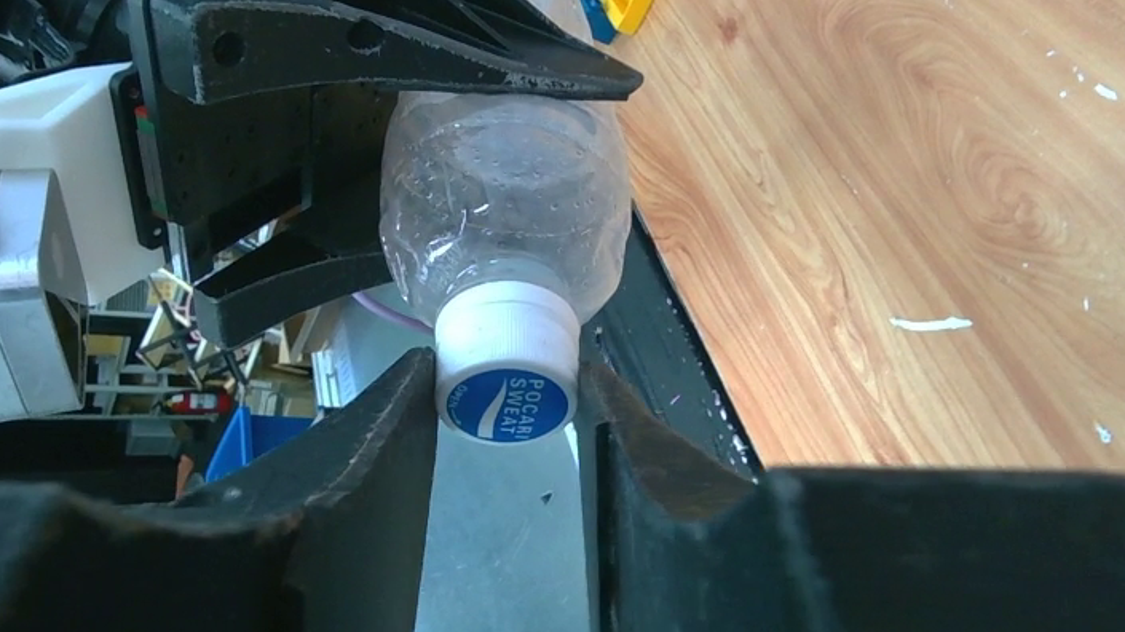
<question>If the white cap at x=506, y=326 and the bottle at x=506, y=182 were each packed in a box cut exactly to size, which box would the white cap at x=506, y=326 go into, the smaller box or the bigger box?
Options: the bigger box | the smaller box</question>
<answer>the smaller box</answer>
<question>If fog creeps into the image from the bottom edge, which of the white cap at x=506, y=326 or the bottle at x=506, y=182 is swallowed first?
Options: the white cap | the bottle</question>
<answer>the white cap</answer>
